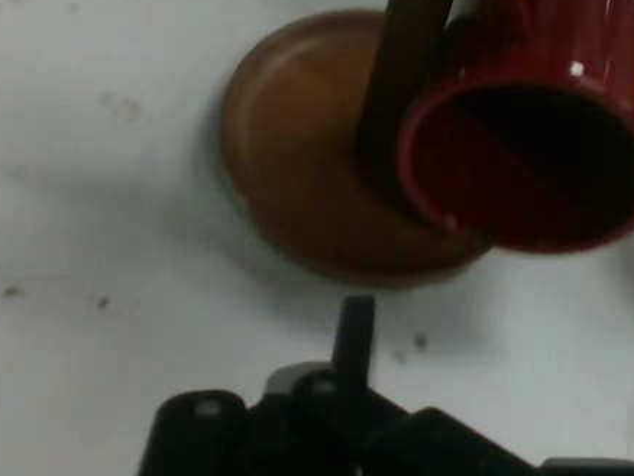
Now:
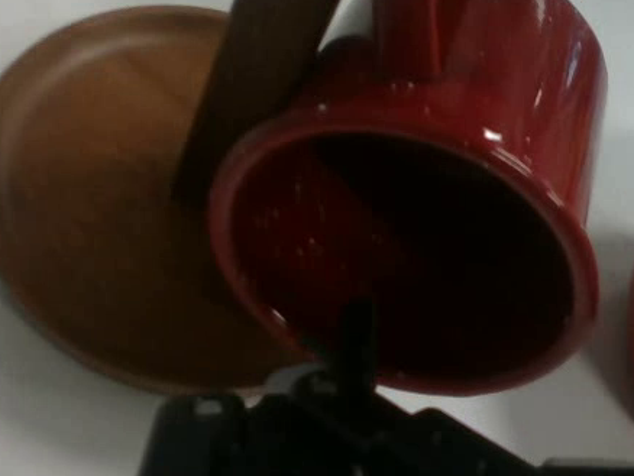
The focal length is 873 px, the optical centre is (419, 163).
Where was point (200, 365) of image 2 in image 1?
[402, 260]
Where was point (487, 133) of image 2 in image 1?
[570, 68]
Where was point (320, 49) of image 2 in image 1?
[445, 28]
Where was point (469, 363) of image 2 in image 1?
[588, 225]
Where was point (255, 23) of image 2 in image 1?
[403, 23]
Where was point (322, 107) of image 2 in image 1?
[461, 71]
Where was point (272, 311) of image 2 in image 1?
[447, 217]
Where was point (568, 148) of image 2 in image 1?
[628, 65]
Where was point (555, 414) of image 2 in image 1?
out of view
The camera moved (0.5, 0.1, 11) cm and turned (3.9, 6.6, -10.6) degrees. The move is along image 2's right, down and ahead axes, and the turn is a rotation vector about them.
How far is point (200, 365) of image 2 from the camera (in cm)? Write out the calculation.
Same point in image 1: (402, 260)
Lens distortion: small
Without the rotation = (402, 260) rotated by (-3.9, -6.6, 10.6) degrees = (277, 307)
Parallax in x = 277 - 200 = 77 px
Pixels from centre = 277 - 419 = -142 px
Depth = (focal length · move right - pixels from centre · move ahead) / parallax = (873 · 0.5 - (-142) · 11) / 77 = (436.5 - (-1562)) / 77 = 1998.5 / 77 = 26.0 cm
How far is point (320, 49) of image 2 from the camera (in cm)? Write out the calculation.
Same point in image 1: (445, 28)
Lens distortion: small
Without the rotation = (445, 28) rotated by (-3.9, -6.6, 10.6) degrees = (364, 86)
Parallax in x = 364 - 320 = 44 px
Pixels from centre = 364 - 419 = -55 px
Depth = (focal length · move right - pixels from centre · move ahead) / parallax = (873 · 0.5 - (-55) · 11) / 44 = (436.5 - (-605)) / 44 = 1041.5 / 44 = 23.7 cm
